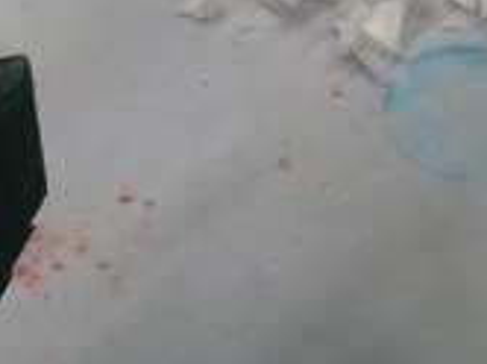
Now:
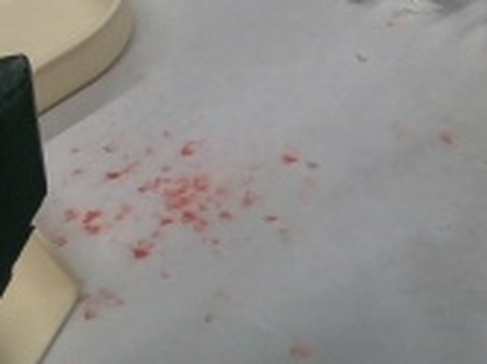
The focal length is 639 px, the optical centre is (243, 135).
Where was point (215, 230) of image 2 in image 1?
[47, 283]
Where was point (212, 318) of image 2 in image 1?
out of view
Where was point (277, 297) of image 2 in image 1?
[106, 353]
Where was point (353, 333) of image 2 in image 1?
out of view
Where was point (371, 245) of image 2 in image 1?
[203, 286]
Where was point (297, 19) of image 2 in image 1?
[142, 44]
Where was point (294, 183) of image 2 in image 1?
[130, 225]
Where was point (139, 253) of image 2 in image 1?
out of view
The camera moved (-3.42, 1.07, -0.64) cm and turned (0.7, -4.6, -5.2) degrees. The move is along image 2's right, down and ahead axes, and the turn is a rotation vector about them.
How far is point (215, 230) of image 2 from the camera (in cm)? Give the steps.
Same point in image 1: (47, 283)
Lens distortion: small
Without the rotation = (47, 283) rotated by (-0.7, 4.6, 5.2) degrees = (89, 272)
Shift in x = 89 - 215 = -126 px
Pixels from centre = 89 - 243 = -154 px
Depth = (focal length * move right - pixels from centre * move ahead) / shift = (639 * (-3.42) - (-154) * (-0.64)) / (-126) = (-2185.38 - 98.56) / (-126) = -2283.94 / (-126) = 18.1 cm
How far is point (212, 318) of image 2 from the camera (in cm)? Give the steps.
Same point in image 1: out of view, so can't triangulate
Depth by eye ~ 16.2 cm
